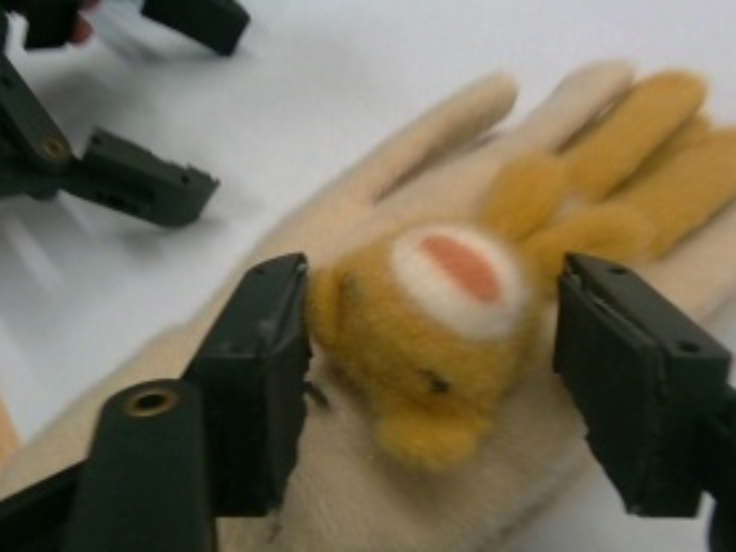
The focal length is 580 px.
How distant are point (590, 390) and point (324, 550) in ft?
0.189

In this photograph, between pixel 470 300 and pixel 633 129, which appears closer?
pixel 470 300

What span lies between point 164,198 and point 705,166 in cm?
15.1

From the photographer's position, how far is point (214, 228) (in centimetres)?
19.8

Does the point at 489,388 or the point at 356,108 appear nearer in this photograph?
the point at 489,388

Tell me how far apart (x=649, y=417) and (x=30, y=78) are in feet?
0.970

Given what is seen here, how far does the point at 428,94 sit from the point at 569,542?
15.6cm

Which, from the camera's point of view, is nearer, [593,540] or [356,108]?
[593,540]

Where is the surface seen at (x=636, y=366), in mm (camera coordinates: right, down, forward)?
(33, 11, 71)

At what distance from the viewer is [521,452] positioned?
96 mm

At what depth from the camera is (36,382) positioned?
0.578ft

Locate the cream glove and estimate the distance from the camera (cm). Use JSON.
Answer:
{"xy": [686, 273], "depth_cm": 11.7}

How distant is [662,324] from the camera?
7.4 cm

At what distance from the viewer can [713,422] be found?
6.6 cm

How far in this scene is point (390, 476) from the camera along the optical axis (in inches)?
4.35

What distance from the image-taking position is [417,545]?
0.346ft

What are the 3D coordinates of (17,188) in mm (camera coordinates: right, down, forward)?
(-98, -25, 164)

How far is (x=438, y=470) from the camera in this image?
10.1cm
